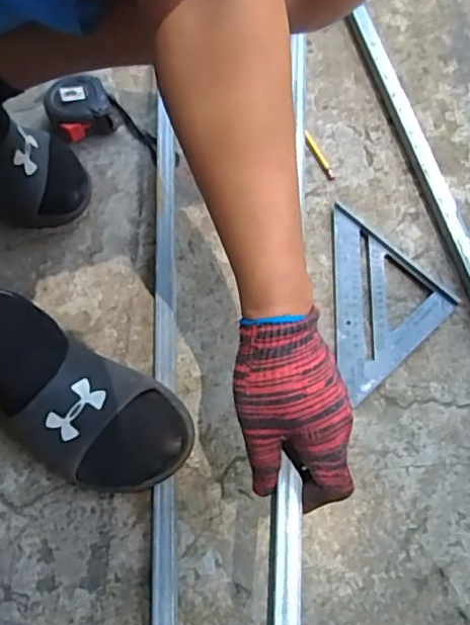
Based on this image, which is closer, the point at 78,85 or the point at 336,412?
the point at 336,412

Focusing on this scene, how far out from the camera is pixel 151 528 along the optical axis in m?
0.533

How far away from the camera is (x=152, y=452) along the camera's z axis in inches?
20.67

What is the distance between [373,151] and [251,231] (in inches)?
14.85

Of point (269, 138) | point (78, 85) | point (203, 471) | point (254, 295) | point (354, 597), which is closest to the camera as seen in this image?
point (269, 138)

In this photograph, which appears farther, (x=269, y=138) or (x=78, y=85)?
(x=78, y=85)

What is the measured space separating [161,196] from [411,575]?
0.466 meters

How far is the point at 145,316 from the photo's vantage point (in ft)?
2.087

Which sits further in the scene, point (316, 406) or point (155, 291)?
point (155, 291)

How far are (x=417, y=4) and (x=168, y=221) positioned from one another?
491 millimetres

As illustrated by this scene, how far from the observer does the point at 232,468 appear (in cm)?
56.7

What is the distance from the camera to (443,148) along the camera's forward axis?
28.16 inches

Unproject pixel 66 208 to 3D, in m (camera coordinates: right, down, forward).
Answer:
(-0.191, -0.118, 0.677)

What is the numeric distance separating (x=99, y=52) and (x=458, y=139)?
0.441 m

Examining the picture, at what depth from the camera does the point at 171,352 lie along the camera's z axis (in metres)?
0.605

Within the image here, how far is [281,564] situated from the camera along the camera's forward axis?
0.411 m

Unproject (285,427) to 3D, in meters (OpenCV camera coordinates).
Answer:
(0.035, 0.080, 0.411)

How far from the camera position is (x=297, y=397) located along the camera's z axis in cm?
40.8

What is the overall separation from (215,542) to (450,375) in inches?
11.12

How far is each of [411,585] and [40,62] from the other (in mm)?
570

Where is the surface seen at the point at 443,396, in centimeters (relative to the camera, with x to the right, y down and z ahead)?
(20.8, 8.5, 58.5)

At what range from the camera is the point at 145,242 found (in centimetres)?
68.0

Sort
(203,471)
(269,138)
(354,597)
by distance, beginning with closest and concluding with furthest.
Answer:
(269,138) → (354,597) → (203,471)
